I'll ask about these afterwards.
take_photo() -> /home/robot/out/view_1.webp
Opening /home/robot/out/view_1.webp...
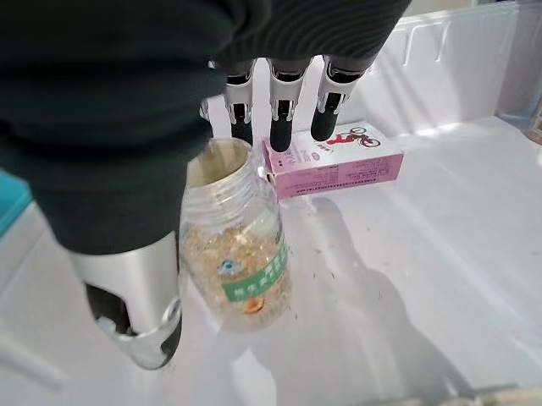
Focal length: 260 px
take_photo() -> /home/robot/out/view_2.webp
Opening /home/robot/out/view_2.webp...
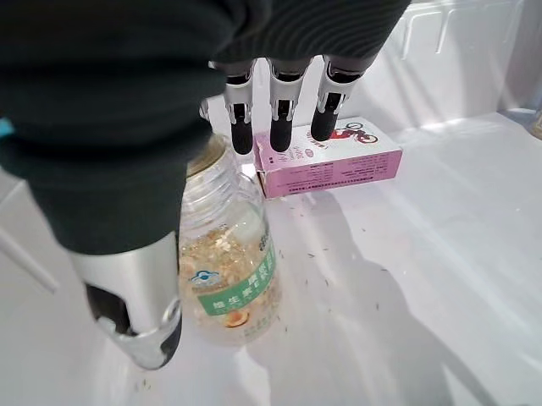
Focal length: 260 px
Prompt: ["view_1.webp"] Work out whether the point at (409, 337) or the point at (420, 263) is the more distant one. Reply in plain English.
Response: The point at (420, 263), by depth.

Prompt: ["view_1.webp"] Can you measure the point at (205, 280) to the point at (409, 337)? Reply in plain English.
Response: My estimate is 10.7 centimeters.

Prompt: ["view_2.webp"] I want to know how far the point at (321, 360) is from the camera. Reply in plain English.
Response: Roughly 12.3 centimeters from the viewpoint.

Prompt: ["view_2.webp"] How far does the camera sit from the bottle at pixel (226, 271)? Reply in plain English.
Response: Its depth is about 10.1 centimeters.

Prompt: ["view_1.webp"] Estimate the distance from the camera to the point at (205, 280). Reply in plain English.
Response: Estimated at 12.1 centimeters.

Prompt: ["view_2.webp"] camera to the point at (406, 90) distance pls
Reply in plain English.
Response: I'd say 24.0 centimeters.

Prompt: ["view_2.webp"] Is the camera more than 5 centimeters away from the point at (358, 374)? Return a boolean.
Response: true

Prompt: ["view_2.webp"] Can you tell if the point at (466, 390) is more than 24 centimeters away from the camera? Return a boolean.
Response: false

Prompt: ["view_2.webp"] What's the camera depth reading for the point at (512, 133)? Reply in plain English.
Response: 23.3 centimeters.

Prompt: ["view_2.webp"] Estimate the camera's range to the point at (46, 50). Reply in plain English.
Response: That's 3.8 centimeters.

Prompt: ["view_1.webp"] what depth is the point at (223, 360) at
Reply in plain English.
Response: 13.8 centimeters, roughly.

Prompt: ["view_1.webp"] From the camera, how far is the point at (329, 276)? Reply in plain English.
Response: Roughly 16.7 centimeters.

